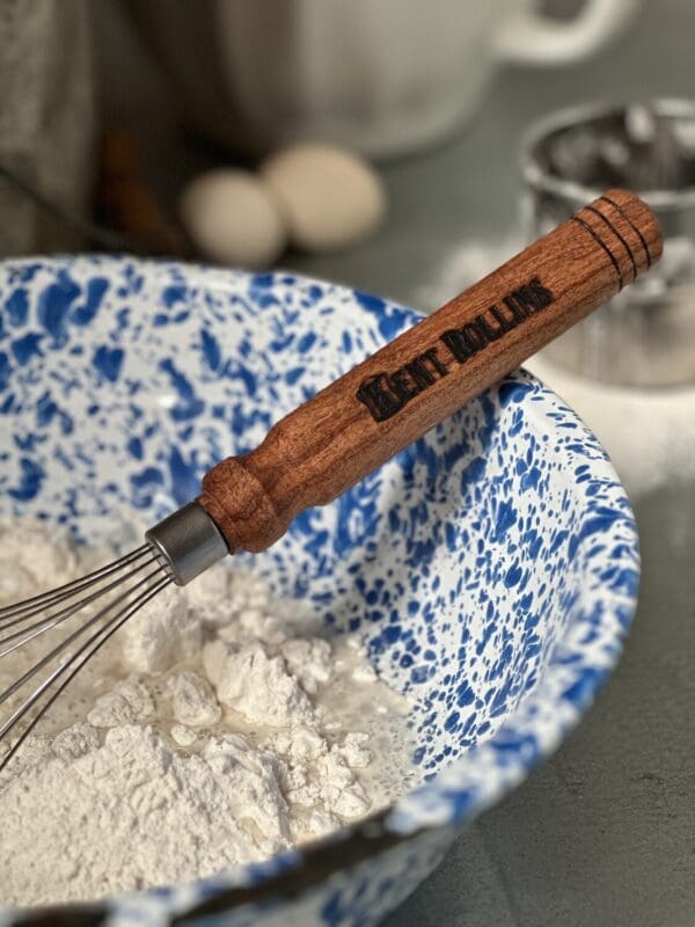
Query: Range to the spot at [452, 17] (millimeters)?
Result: In this image, the depth of the spot at [452, 17] is roughly 825 mm.
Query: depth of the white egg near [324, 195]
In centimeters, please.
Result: In this image, the depth of the white egg near [324, 195] is roughly 81 cm.
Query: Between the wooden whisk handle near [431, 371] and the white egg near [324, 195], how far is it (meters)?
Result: Straight-line distance, the white egg near [324, 195] to the wooden whisk handle near [431, 371]: 0.30 m.
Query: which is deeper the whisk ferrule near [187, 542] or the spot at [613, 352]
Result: For the whisk ferrule near [187, 542] versus the spot at [613, 352], the deeper object is the spot at [613, 352].
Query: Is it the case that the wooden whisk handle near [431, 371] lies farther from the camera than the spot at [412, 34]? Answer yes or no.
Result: No.
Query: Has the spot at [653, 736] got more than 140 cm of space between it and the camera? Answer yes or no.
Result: No.
